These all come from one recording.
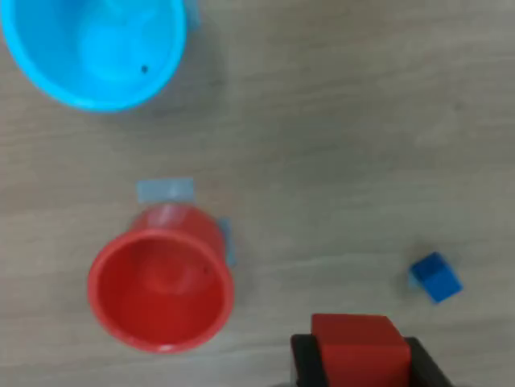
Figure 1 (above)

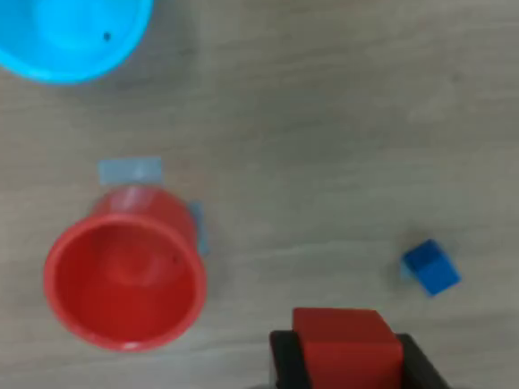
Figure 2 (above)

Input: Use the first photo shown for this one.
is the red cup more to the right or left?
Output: left
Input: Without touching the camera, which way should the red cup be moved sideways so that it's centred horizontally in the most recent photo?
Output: right
